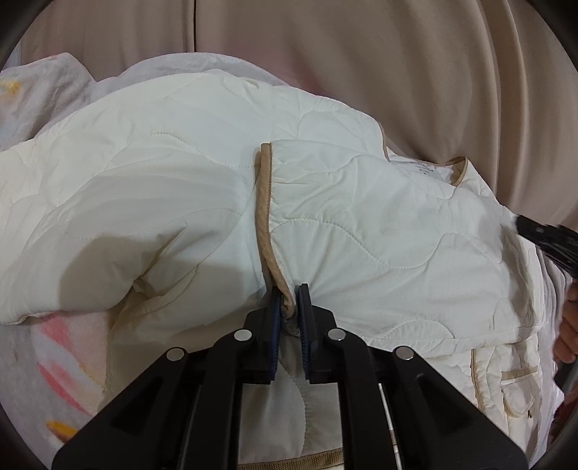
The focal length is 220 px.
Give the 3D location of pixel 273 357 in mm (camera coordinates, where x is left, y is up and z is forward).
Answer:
(6, -45, 73)

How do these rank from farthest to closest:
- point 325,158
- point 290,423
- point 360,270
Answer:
1. point 325,158
2. point 360,270
3. point 290,423

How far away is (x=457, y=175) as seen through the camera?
0.27m

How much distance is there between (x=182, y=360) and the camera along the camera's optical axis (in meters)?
0.06

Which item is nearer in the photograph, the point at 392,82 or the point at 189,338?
the point at 189,338

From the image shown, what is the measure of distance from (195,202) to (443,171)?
333 millimetres

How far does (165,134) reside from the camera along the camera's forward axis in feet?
0.41

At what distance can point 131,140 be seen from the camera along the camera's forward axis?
11.7cm

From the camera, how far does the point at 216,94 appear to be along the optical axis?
15.8cm

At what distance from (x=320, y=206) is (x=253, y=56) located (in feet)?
0.74

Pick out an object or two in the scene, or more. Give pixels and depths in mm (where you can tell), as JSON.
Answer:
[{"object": "pale fleece blanket", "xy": [54, 354]}, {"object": "beige pleated curtain", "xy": [397, 72], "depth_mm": 189}]

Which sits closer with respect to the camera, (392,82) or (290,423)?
(290,423)

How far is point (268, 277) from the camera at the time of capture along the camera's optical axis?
4.83 inches

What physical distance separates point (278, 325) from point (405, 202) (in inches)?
5.18

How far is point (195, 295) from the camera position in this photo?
10.3 cm

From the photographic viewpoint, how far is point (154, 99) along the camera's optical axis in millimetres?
129

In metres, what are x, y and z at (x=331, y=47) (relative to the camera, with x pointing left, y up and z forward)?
(-0.049, 0.219, 0.187)

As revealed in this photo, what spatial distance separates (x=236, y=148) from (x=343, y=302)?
12.9 cm
